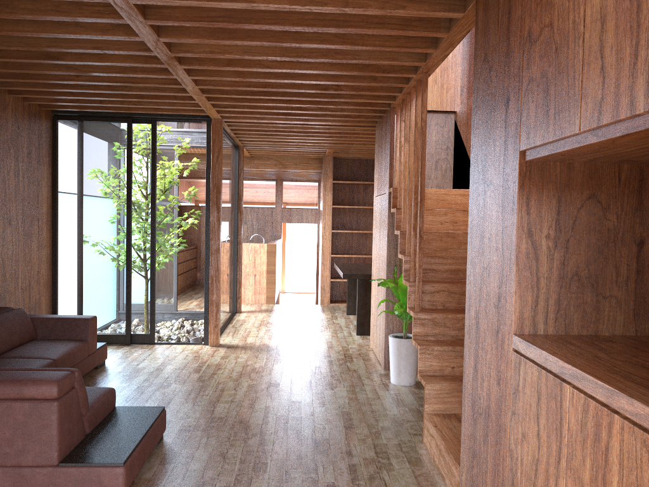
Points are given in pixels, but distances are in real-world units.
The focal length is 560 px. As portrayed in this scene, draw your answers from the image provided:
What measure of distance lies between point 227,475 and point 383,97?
10.2 ft

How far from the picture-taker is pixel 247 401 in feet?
13.1

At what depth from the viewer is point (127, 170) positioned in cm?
560

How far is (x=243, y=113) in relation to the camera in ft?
17.6

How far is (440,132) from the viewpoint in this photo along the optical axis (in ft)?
19.3

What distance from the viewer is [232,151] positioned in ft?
23.7

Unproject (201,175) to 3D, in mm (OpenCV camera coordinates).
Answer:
(-2537, -1361, 10811)

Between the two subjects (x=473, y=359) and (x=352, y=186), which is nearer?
(x=473, y=359)

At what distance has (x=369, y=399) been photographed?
4112mm

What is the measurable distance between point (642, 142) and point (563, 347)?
675 millimetres

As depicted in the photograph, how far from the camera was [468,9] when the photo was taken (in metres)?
2.61

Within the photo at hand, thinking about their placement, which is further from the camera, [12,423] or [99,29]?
[99,29]

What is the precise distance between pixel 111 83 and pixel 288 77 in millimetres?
1360

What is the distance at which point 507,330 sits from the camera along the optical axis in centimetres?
203

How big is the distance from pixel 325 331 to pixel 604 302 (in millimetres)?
4823

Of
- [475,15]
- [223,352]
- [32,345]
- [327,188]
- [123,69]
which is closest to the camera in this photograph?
[475,15]

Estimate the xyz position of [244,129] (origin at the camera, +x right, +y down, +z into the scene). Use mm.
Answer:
(-1019, -1334, 6405)

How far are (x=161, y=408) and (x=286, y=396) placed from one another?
1.10 metres

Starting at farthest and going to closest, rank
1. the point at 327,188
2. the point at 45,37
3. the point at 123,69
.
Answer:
1. the point at 327,188
2. the point at 123,69
3. the point at 45,37

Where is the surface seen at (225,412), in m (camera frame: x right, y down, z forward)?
(-0.73, 1.11, 3.77)

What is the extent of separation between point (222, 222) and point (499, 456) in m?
4.85

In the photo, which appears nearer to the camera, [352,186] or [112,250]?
[112,250]

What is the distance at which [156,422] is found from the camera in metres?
3.09
